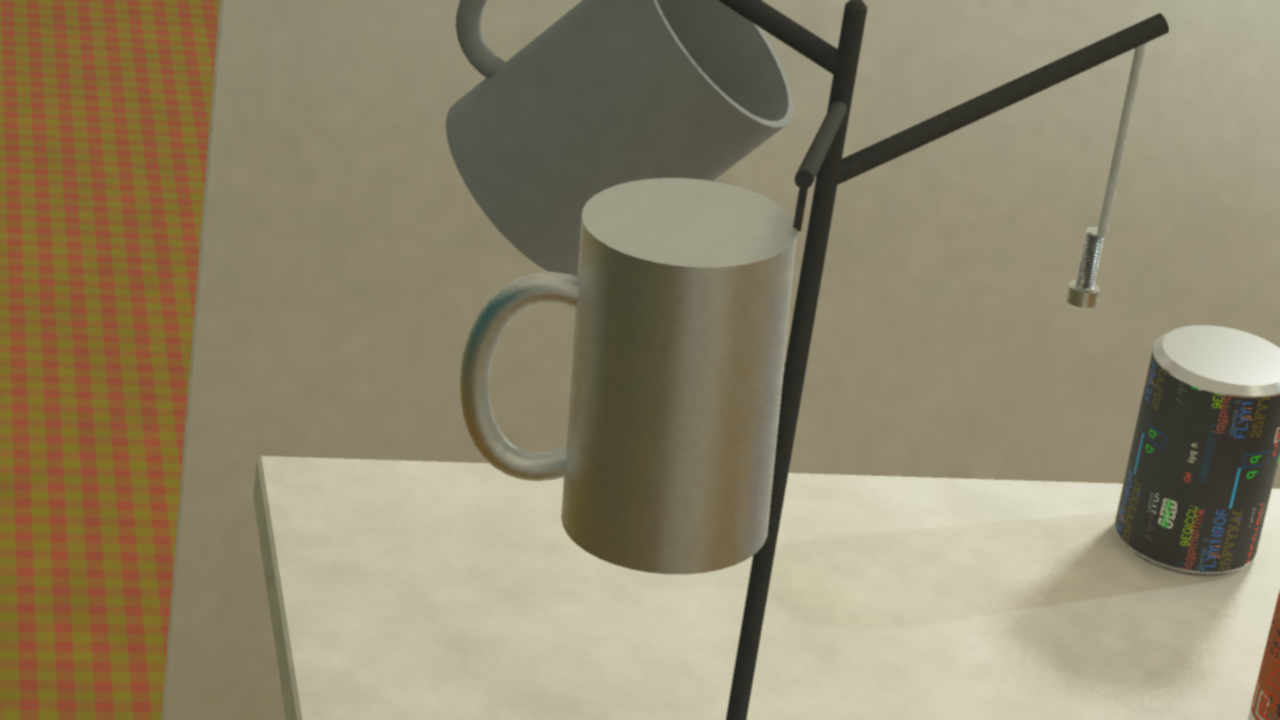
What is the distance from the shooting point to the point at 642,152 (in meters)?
1.350

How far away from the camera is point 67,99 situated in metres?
4.012

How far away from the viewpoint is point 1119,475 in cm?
216.9

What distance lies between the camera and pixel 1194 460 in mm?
1734

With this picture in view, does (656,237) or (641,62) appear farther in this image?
(641,62)

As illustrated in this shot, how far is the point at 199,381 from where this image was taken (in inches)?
79.86

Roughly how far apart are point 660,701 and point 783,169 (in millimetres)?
519

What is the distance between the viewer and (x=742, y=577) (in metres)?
1.704

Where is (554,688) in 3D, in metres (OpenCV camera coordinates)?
(-0.039, 0.150, 1.590)

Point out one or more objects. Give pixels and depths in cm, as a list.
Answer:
- bolt (1086, 274): 138.5 cm

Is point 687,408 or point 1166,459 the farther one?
point 1166,459

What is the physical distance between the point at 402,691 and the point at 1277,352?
1.619 feet

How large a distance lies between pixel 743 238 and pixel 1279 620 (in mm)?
565

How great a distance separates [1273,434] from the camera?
1.736 m

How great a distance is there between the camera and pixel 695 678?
1.614 metres

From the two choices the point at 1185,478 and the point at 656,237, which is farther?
the point at 1185,478

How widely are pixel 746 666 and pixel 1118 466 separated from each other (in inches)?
31.54

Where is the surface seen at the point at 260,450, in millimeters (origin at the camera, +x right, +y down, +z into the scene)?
(-225, 54, 2056)
